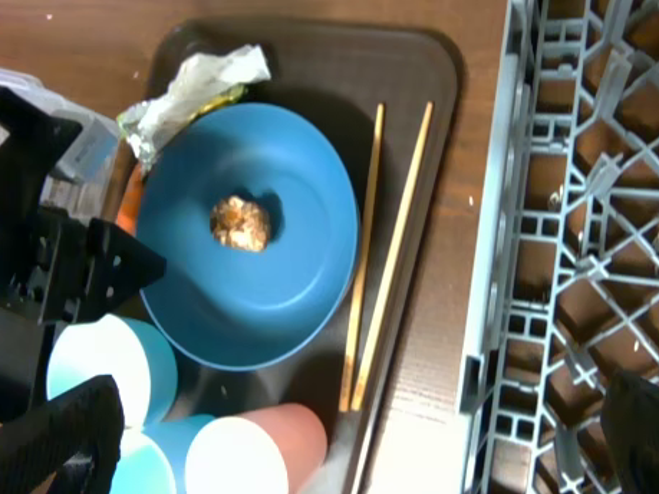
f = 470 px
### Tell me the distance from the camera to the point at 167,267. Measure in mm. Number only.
412

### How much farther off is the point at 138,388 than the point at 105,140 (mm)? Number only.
74

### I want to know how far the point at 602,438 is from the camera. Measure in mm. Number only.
86

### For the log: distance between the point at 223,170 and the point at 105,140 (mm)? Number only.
107

